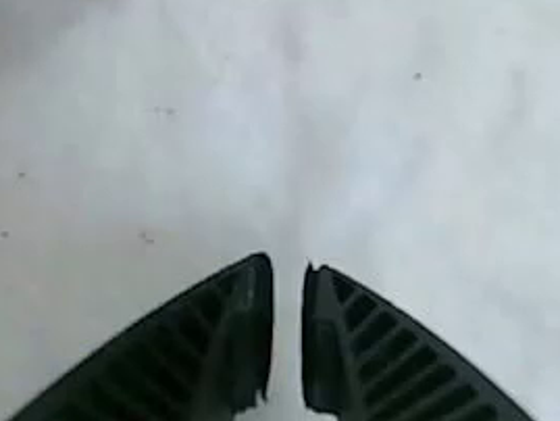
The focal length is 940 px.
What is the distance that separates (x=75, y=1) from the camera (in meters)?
0.152

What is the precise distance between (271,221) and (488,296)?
37mm

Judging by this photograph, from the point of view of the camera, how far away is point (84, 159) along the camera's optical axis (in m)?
0.151

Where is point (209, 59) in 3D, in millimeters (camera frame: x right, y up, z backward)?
(-11, 24, -152)

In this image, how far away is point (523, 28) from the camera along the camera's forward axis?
6.05 inches

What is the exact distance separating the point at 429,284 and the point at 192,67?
52 mm

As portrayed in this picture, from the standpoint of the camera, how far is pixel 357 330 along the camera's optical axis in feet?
0.394

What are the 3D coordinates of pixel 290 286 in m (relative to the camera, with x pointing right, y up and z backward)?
(0.002, -0.012, -0.151)

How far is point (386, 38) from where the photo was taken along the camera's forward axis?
15.3cm

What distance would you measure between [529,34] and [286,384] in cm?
7.0

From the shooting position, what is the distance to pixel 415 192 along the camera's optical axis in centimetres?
15.2

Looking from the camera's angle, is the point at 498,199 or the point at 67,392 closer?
the point at 67,392

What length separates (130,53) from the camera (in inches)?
5.99

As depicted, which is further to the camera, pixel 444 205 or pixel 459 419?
pixel 444 205

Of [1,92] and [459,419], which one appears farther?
[1,92]

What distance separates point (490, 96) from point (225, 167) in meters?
0.045

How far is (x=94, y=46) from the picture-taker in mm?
152

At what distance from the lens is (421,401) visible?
106 mm

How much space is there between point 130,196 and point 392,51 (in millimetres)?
49

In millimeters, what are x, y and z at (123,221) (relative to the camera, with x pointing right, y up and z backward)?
(-25, -2, -151)
